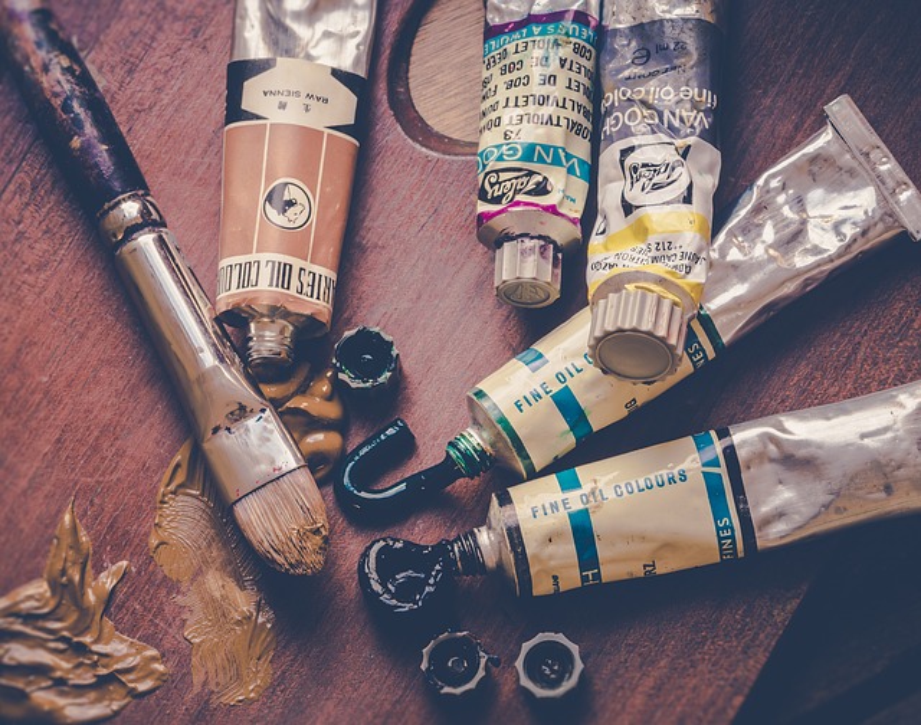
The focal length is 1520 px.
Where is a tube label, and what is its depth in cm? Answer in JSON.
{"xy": [656, 154], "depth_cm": 28.5}
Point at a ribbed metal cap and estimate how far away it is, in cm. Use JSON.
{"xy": [636, 335], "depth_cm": 27.2}
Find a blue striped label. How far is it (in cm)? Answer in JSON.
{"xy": [717, 495], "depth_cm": 28.1}
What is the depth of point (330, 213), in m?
0.30
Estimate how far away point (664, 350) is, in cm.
27.3
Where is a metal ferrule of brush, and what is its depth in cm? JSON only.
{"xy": [196, 353], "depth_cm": 29.4}
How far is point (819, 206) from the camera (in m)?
0.29
